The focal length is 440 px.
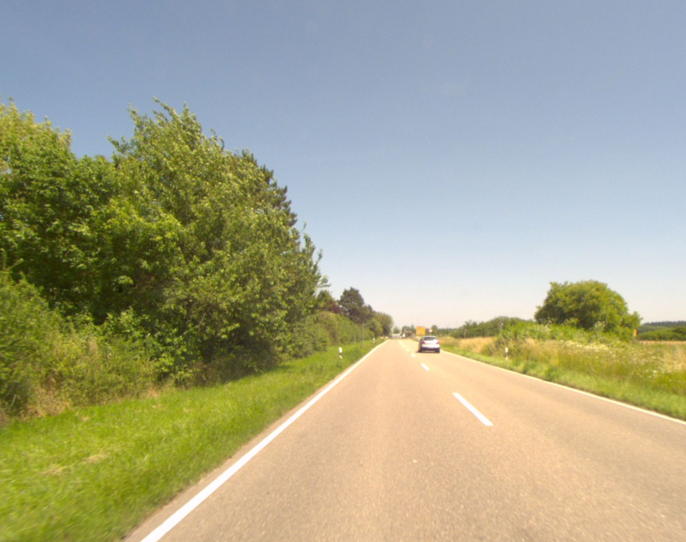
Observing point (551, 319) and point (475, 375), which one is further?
point (551, 319)

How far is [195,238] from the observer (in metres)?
16.0

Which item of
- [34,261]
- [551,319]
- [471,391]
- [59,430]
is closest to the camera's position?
[59,430]

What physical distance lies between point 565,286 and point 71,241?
106ft

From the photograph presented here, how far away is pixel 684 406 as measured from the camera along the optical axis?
843 centimetres

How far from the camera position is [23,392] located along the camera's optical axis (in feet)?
31.7

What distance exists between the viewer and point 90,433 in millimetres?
8625

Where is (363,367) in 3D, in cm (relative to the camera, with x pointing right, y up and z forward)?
(111, -492, 2189)

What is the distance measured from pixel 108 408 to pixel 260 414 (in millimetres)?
5790

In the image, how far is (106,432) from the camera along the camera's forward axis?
8.87 meters

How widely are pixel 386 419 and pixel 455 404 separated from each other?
88.0 inches

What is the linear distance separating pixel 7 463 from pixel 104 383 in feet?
17.8

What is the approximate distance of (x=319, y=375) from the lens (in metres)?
17.1

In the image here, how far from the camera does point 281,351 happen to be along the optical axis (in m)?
27.1

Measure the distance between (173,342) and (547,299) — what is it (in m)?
29.3

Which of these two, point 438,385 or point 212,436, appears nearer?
point 212,436

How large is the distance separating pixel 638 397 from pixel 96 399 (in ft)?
44.7

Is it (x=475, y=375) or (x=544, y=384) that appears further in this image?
(x=475, y=375)

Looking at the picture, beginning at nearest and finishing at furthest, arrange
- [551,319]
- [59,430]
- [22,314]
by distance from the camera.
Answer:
[59,430] < [22,314] < [551,319]

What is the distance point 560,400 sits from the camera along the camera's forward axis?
10434 millimetres

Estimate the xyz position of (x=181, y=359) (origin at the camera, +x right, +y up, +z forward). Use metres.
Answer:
(-5.41, -3.08, 15.44)

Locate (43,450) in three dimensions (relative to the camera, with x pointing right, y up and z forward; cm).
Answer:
(-489, -299, 750)

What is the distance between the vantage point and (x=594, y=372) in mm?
15126
